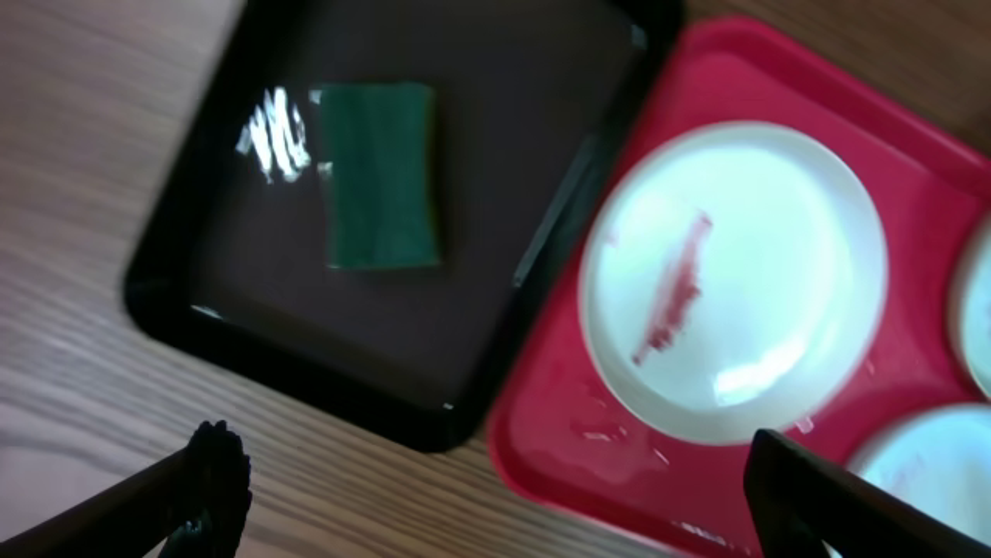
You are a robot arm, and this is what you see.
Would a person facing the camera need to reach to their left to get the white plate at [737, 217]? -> yes
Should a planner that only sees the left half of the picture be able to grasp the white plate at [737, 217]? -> no
